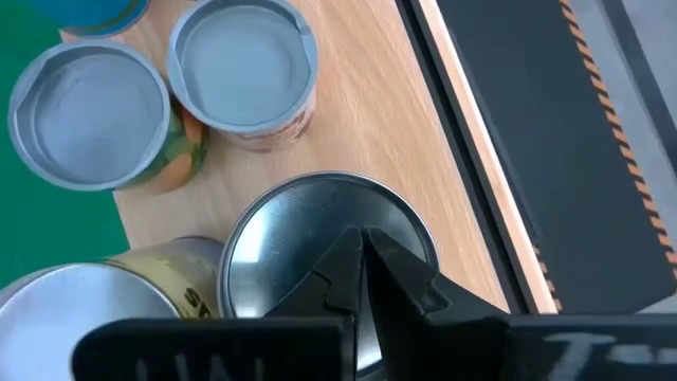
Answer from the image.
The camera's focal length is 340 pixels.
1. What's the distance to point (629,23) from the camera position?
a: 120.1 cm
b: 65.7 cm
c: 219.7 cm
a
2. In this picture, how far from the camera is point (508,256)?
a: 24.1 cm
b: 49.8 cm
a
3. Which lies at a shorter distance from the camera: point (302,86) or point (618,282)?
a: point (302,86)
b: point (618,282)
a
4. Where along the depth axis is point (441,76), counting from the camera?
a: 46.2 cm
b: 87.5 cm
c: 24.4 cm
c
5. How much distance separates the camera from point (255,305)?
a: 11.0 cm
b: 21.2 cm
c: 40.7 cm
a
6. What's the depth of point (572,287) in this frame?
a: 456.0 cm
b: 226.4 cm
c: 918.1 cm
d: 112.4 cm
d
